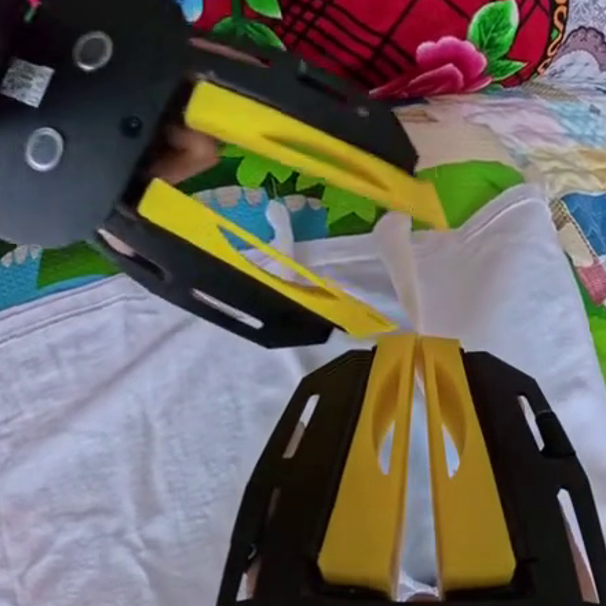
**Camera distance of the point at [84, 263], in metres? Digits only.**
0.247

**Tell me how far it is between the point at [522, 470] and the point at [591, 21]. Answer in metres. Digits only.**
0.397

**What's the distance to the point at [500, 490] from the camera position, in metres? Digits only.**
0.060

